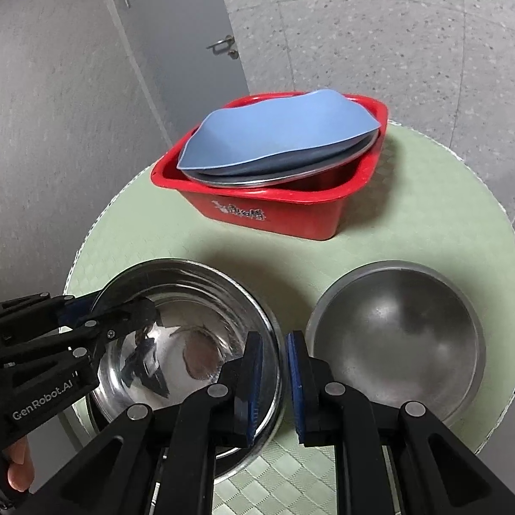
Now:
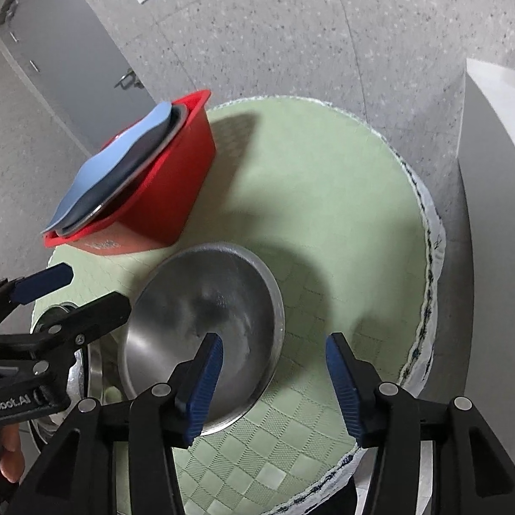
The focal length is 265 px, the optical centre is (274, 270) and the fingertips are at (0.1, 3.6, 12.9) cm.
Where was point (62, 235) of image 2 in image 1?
[198, 181]
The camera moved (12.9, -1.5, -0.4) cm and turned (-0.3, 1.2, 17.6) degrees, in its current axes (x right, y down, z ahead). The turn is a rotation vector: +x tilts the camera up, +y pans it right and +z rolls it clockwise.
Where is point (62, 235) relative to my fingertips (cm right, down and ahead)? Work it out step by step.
Match in image 1: (198, 181)
Lens distortion: too large to triangulate
Estimated depth: about 19.2 cm
Right of the camera: about -20.5 cm
Down from the camera: about -3.4 cm
Offset = (right, down, depth) - fingertips = (-20.5, -3.4, 19.2) - (0.1, 3.6, 12.9) = (-20.6, -7.0, 6.3) cm
Would the fingertips close on that exact spot? no
